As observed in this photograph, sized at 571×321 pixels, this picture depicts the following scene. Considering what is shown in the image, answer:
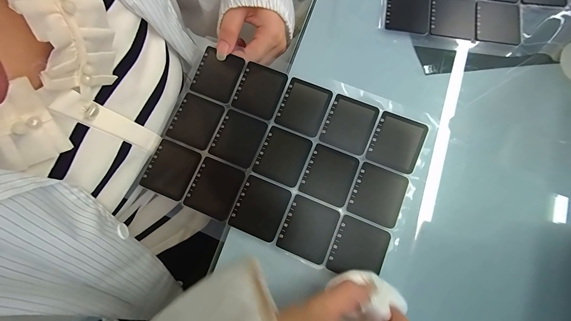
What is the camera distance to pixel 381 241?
23.9 cm

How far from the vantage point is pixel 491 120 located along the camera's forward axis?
1.264ft

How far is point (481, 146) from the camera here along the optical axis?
0.415 m

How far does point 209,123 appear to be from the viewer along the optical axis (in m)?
0.273

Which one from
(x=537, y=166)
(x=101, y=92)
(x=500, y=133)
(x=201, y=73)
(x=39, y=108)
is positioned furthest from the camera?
(x=500, y=133)

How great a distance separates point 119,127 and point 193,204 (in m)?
0.103

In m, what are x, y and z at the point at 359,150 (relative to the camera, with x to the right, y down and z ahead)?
(0.079, -0.011, 0.258)

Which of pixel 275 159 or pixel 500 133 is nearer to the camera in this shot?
pixel 275 159

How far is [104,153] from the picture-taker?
10.28 inches

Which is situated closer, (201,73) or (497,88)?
(201,73)

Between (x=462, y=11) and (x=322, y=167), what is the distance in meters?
0.256

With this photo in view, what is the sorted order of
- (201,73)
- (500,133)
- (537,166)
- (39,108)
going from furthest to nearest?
(500,133) → (537,166) → (201,73) → (39,108)

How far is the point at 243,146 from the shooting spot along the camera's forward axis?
26.5cm

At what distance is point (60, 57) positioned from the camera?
0.542 ft

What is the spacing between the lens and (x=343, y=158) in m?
0.258

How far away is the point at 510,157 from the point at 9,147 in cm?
56.8

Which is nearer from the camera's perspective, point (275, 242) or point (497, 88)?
point (275, 242)

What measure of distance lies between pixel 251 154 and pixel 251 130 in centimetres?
2.8

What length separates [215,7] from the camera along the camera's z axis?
305mm

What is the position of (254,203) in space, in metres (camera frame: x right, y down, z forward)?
(-0.032, 0.044, 0.250)

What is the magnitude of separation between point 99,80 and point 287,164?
0.183m

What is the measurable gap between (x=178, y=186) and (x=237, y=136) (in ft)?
0.274

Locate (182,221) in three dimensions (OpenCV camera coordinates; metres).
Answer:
(-0.142, 0.085, 0.334)
